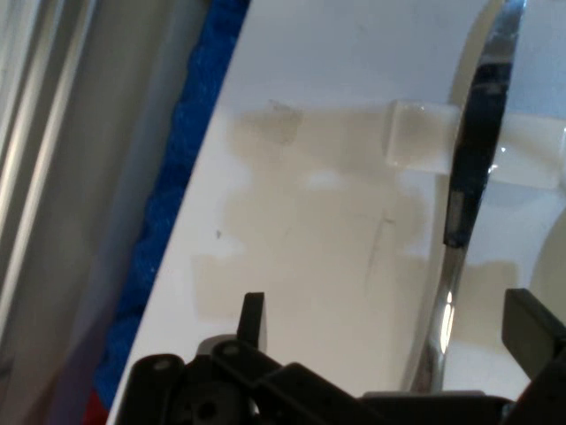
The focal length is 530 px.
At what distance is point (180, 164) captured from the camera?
536 mm

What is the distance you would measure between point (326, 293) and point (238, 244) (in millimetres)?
54

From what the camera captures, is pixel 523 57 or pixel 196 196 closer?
pixel 523 57

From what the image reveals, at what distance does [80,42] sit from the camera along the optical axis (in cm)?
35.1

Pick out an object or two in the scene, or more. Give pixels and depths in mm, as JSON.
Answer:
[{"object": "knife", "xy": [469, 186], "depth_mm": 240}]

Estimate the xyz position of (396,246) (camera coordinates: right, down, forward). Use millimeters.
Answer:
(56, 17, 266)

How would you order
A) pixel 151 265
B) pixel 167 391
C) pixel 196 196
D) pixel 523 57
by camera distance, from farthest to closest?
pixel 151 265, pixel 196 196, pixel 523 57, pixel 167 391

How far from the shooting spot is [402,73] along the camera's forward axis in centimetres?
25.5

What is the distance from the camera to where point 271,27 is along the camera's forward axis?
0.887 ft

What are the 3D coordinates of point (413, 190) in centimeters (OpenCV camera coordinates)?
(6.3, -1.0, 26.0)

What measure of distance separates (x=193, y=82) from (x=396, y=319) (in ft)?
1.027

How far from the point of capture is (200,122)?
0.496 metres

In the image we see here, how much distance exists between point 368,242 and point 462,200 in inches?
2.00

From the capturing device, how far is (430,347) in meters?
0.265

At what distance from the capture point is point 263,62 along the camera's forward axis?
273 mm

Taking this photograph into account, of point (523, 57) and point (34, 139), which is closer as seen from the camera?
point (523, 57)

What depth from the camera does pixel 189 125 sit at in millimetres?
501
